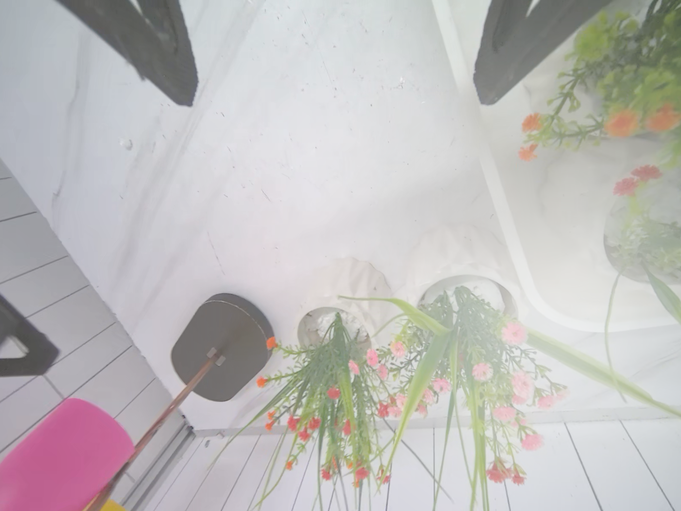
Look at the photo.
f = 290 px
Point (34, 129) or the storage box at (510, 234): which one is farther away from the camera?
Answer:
point (34, 129)
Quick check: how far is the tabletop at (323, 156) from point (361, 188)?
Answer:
around 46 mm
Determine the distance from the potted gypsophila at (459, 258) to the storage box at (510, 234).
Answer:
around 37 mm
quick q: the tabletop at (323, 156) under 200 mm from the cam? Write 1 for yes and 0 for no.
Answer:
0
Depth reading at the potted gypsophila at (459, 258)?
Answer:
around 208 mm
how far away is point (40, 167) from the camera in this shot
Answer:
around 398 mm
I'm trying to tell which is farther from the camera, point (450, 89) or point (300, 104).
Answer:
point (300, 104)
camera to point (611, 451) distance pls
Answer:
around 294 mm
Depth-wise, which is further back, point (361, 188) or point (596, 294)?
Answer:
point (361, 188)
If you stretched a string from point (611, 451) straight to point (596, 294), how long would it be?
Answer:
around 211 mm
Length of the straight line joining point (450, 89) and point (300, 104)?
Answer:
around 129 mm
